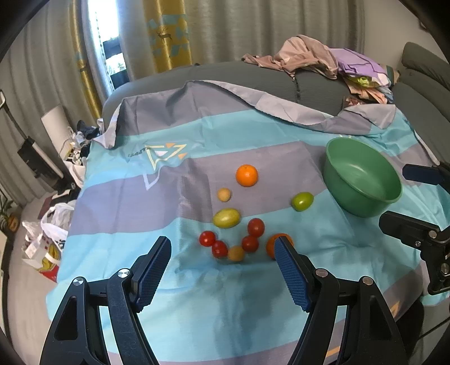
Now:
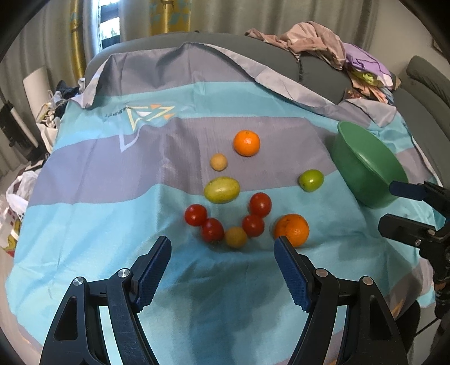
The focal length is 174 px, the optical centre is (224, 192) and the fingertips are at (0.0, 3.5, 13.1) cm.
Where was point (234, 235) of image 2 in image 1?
[235, 252]
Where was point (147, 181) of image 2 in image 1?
[170, 214]
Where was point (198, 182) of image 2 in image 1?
[209, 212]
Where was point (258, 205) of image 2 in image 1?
[253, 228]
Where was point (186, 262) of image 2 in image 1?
[198, 273]
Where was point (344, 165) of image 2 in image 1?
[334, 182]
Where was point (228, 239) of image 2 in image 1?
[231, 255]
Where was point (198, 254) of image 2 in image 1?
[207, 267]
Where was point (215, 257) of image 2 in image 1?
[220, 268]
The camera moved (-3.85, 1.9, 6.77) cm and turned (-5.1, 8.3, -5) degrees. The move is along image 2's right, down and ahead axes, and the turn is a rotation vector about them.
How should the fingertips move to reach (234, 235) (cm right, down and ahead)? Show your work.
In image 1: (235, 252)
Lens distortion: small
Corrected for the turn = (235, 252) rotated by (5.1, -8.3, 5) degrees = (205, 235)
Parallax in x = 205 - 234 = -29 px
Pixels from centre = 205 - 224 = -19 px
Depth = (focal length * move right - pixels from centre * move ahead) / parallax = (174 * (-3.85) - (-19) * 6.77) / (-29) = (-669.9 - (-128.63)) / (-29) = -541.27 / (-29) = 18.7 cm
Right of the camera = (x - centre x) * depth / focal length = (234 - 224) * 18.7 / 174 = 1.1 cm
Down from the camera = (y - centre y) * depth / focal length = (235 - 192) * 18.7 / 174 = 4.6 cm
From the fingertips = (right, down, depth) - fingertips = (1.1, 4.6, 18.7) - (0.0, 3.5, 13.1) = (1.1, 1.1, 5.6) cm
Between the fingers? no
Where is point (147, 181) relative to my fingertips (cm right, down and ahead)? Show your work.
In image 1: (170, 214)
Lens distortion: too large to triangulate
Estimated depth: about 22.5 cm
Right of the camera: about -10.7 cm
Down from the camera: about -1.6 cm
From the fingertips = (right, down, depth) - fingertips = (-10.7, -1.6, 22.5) - (0.0, 3.5, 13.1) = (-10.7, -5.1, 9.4) cm
Between the fingers? no
